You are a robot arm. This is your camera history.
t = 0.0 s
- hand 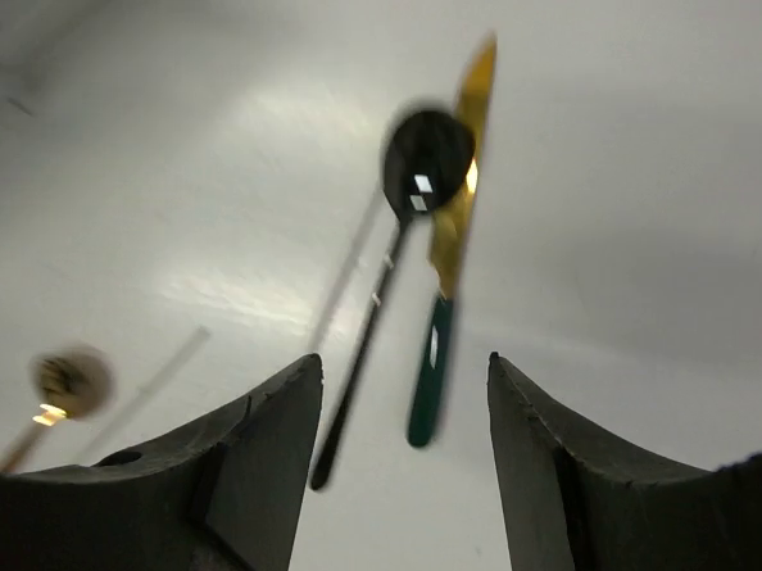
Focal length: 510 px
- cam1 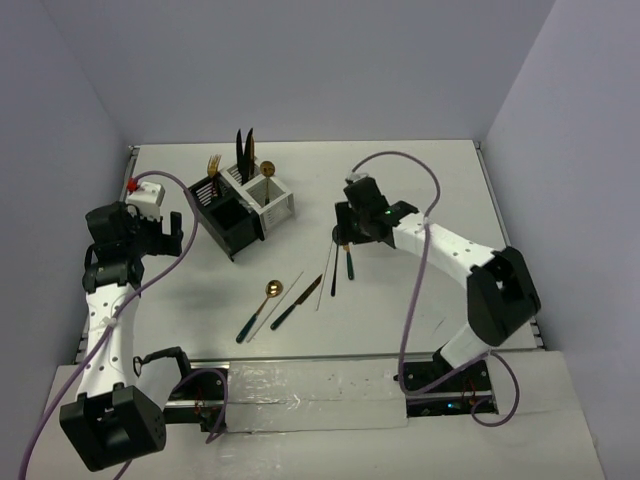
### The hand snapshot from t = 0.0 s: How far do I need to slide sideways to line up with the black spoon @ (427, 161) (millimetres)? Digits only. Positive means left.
-7

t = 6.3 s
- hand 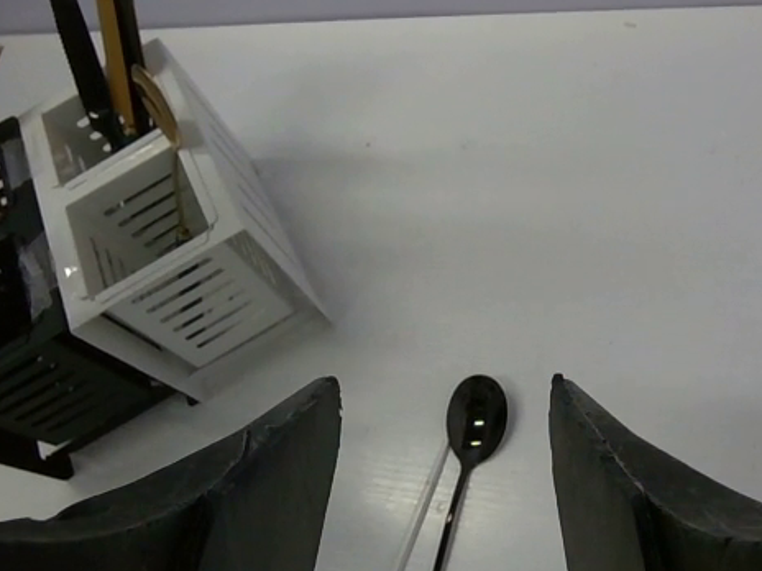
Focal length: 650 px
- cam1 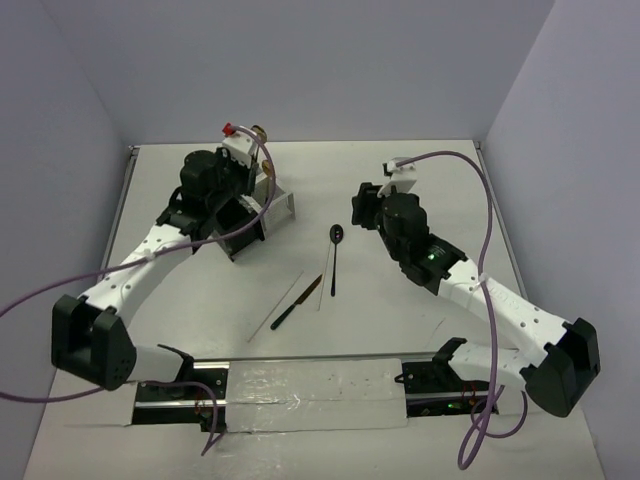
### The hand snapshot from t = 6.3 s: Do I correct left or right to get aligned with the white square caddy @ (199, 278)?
left

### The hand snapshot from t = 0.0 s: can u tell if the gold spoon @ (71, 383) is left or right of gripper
left

